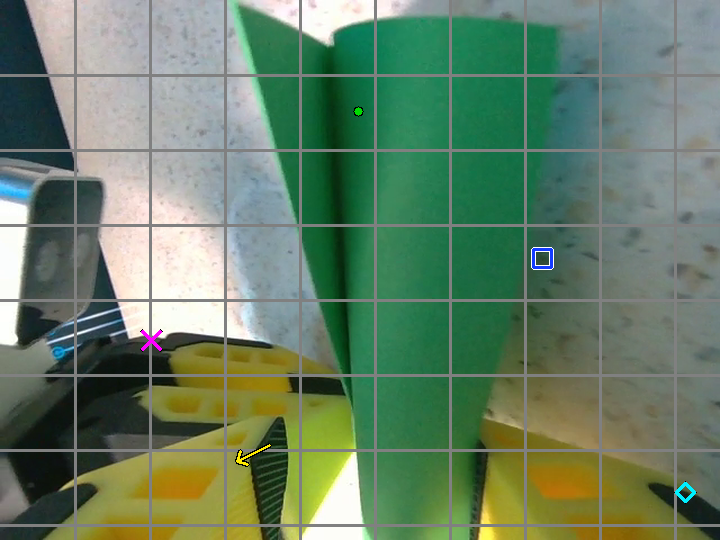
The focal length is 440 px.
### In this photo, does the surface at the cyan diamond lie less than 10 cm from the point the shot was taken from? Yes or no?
Yes.

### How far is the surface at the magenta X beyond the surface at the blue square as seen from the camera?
8.1 cm.

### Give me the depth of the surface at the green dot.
6.2 cm.

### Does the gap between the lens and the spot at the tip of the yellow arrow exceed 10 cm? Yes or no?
No.

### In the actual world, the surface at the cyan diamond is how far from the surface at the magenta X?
16.0 cm.

